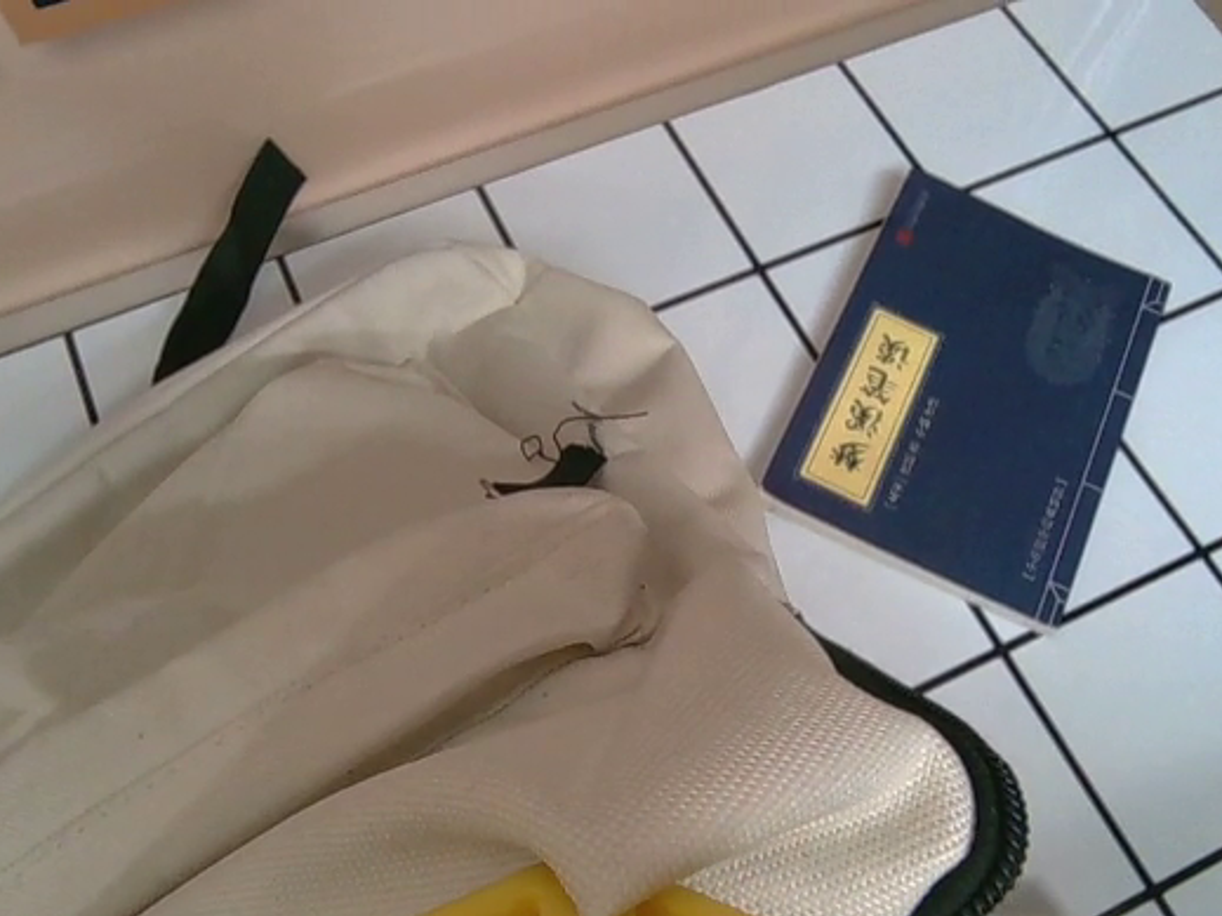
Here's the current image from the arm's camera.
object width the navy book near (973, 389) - 0.13 meters
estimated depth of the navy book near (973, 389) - 0.40 meters
